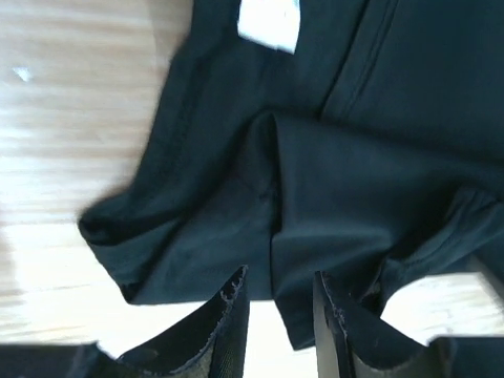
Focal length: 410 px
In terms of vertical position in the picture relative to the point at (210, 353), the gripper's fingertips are further up.
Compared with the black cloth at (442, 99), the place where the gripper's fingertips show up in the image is lower.
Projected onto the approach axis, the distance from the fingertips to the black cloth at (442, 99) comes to 3.0 in.
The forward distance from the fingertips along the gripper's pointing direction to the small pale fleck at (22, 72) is 1.2 in.
